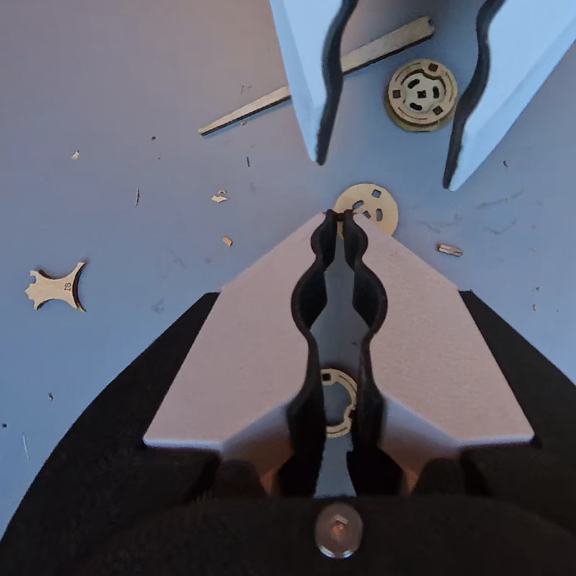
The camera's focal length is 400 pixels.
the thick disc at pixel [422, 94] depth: 146 mm.
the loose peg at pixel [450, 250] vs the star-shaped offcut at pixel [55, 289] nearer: The loose peg.
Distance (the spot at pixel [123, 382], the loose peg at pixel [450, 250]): 116 mm.
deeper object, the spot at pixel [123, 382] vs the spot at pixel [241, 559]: The spot at pixel [123, 382].
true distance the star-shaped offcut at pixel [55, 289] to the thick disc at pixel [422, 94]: 171 mm.
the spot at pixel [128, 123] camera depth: 180 mm.
